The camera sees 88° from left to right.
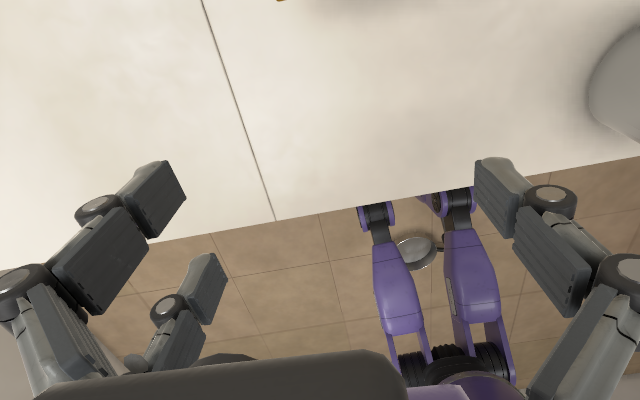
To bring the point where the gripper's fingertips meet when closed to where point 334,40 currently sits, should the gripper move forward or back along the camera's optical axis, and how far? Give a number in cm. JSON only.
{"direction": "forward", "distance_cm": 11.3}

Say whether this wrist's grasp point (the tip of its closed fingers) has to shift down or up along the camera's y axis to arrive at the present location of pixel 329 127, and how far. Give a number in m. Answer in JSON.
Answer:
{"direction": "up", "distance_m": 0.070}

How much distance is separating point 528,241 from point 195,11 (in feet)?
0.88

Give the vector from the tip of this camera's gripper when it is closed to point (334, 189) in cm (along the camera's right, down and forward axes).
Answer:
(1.0, -1.3, 19.4)

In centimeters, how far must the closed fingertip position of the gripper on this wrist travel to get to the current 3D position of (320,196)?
19.8

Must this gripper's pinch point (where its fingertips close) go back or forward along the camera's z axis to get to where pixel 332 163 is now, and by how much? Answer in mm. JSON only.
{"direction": "forward", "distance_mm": 176}

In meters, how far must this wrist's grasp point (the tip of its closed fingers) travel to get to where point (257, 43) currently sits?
0.18

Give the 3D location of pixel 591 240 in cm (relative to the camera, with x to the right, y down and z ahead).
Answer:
(8.0, 1.2, 9.8)

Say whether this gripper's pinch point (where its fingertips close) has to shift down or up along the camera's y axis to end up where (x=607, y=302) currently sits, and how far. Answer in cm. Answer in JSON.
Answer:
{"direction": "down", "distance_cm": 2.2}

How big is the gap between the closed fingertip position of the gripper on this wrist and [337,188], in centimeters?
19.4

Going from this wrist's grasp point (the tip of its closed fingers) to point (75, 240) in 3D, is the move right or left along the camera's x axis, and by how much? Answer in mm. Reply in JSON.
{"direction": "left", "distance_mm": 78}

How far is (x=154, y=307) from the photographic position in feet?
0.47

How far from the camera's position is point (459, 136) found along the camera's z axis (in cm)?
32.0

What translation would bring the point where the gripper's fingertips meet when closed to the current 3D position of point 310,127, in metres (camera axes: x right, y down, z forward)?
(-0.014, -0.070, 0.154)

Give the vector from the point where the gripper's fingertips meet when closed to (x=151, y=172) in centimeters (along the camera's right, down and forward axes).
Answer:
(-7.3, -1.3, -2.1)

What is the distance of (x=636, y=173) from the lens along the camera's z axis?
1411 mm

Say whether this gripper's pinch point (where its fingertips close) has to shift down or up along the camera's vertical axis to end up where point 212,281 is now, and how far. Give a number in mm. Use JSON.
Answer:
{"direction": "down", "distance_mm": 38}

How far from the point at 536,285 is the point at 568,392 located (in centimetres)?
212.1

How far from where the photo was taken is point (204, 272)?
159 mm

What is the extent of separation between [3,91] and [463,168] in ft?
1.39
